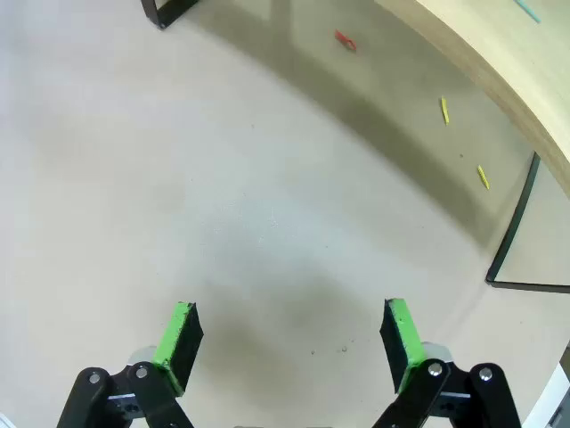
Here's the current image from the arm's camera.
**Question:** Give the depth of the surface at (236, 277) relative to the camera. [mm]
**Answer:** 241 millimetres

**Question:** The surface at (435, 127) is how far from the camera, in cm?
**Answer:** 27.4 centimetres

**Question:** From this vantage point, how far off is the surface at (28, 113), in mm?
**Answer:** 227 millimetres

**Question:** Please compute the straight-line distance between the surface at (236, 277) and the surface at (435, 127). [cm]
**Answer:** 22.4 centimetres

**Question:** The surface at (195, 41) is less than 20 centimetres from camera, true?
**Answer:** no

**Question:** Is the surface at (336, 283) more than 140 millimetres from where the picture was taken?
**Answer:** yes

